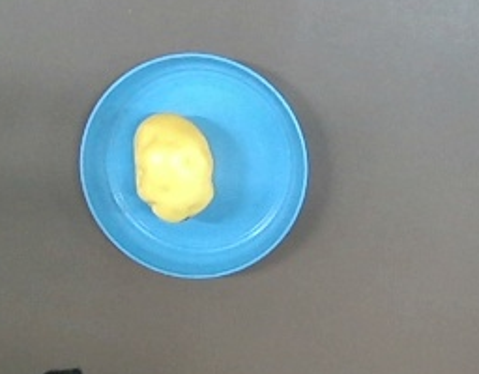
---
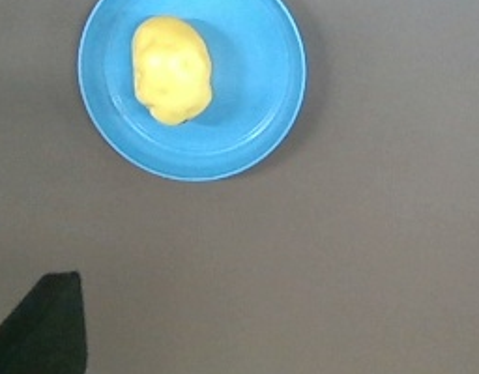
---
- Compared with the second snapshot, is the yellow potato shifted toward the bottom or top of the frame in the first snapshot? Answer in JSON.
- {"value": "bottom"}
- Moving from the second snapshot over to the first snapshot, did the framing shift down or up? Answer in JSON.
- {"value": "up"}
